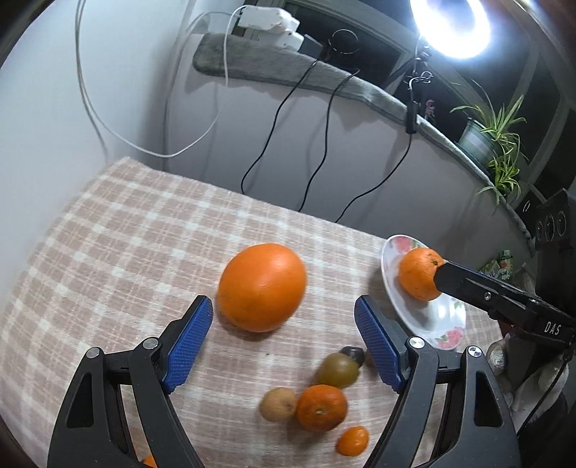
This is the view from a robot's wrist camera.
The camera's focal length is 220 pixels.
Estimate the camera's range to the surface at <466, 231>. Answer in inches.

about 20.8 inches

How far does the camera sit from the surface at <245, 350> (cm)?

about 15.8 centimeters

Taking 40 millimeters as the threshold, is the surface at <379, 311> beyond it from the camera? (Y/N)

Y

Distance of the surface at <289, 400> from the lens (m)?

about 0.124 meters

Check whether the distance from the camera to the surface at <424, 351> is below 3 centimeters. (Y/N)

N

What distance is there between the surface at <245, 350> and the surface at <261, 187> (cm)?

about 38.6 centimeters

